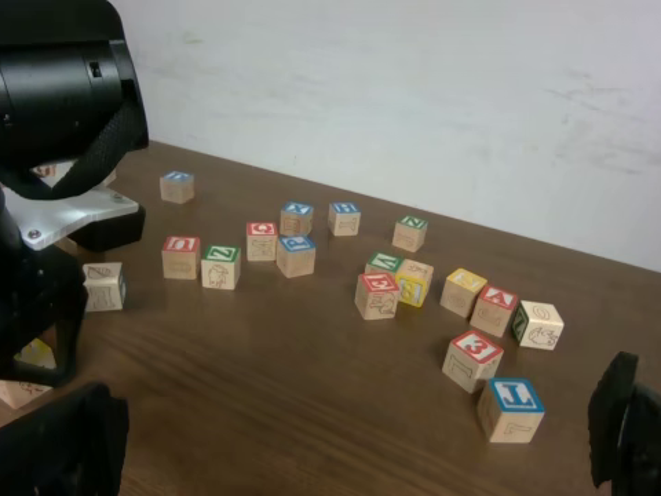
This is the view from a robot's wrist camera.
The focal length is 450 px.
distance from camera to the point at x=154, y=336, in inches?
14.0 inches
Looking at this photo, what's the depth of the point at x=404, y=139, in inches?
23.8 inches
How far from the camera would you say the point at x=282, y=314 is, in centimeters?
39.7 centimeters
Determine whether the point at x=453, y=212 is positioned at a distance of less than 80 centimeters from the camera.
Yes
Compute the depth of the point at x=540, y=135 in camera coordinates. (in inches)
21.1 inches
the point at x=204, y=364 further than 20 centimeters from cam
Yes
